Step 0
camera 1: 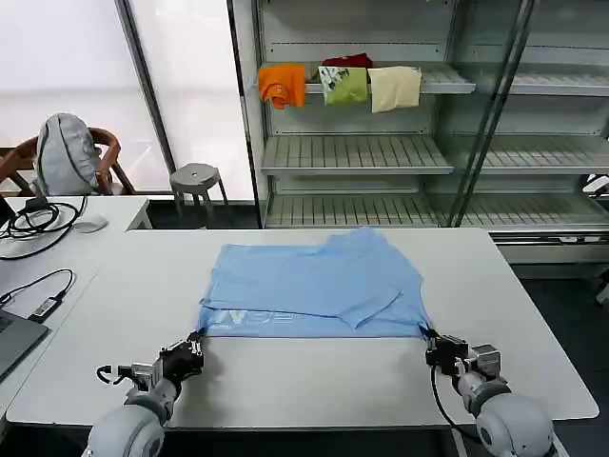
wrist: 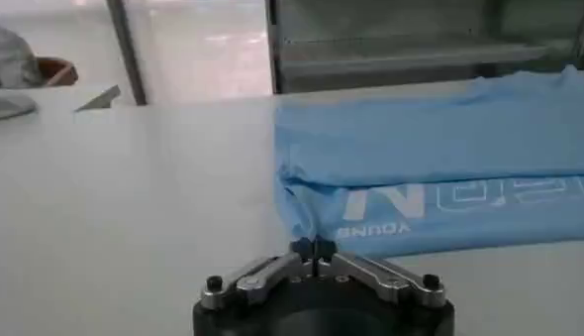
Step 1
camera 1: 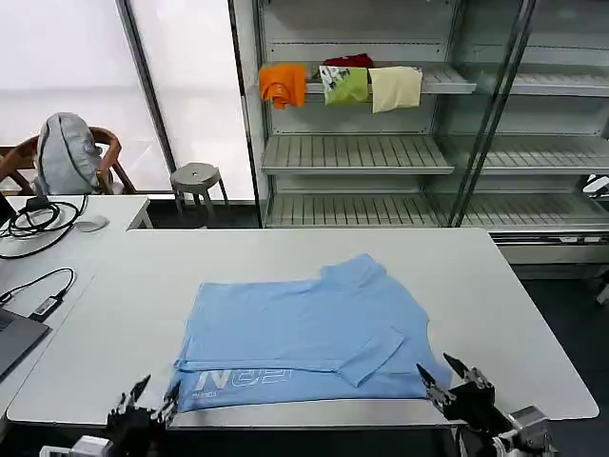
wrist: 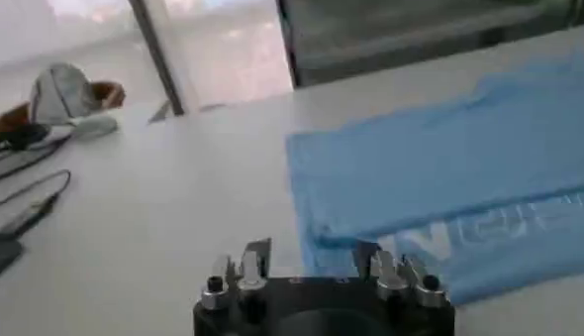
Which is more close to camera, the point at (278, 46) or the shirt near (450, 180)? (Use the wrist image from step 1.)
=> The shirt near (450, 180).
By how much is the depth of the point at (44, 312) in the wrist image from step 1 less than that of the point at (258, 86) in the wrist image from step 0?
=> 1.36 m.
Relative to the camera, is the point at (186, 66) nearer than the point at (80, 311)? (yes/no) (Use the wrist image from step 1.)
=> No.
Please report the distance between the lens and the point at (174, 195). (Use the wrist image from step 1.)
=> Around 0.44 m.
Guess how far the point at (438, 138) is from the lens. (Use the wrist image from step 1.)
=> Around 0.42 m.
